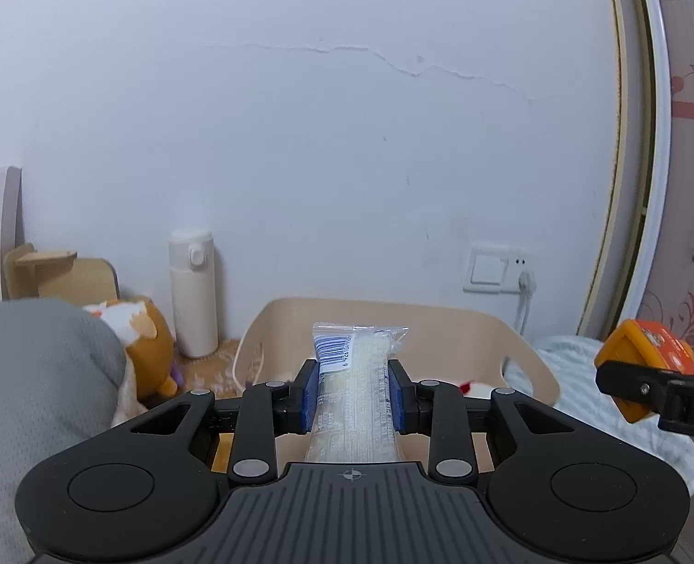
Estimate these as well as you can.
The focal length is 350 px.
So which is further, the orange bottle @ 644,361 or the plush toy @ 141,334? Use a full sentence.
Of the orange bottle @ 644,361 and the plush toy @ 141,334, the one with the larger depth is the plush toy.
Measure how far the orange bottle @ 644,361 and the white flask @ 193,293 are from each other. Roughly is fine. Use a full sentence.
The orange bottle @ 644,361 and the white flask @ 193,293 sit about 47 cm from each other.
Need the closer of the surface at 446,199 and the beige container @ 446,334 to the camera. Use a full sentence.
Comparing the surface at 446,199 with the beige container @ 446,334, the nearer to the camera is the beige container @ 446,334.
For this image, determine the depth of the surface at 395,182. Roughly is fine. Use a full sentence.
Seen from the camera, the surface at 395,182 lies at a depth of 51 cm.
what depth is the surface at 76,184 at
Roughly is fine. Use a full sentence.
In this image, the depth of the surface at 76,184 is roughly 39 cm.
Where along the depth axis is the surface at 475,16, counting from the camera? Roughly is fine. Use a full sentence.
The distance from the camera to the surface at 475,16 is 43 cm.
